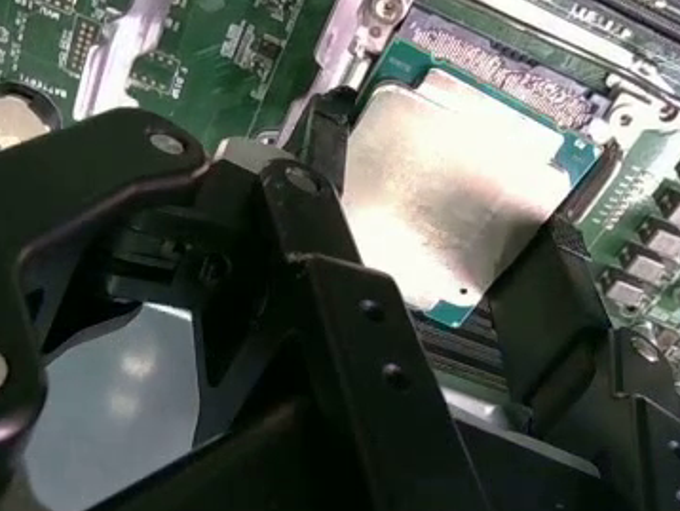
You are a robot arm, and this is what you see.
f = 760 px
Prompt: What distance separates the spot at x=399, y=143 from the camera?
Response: Roughly 144 millimetres.

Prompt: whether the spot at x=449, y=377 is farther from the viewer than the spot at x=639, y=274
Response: Yep.

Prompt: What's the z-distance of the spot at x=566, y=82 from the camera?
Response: Roughly 193 millimetres.

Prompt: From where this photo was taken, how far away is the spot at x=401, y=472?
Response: Roughly 70 millimetres.

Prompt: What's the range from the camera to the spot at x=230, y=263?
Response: Roughly 111 millimetres.

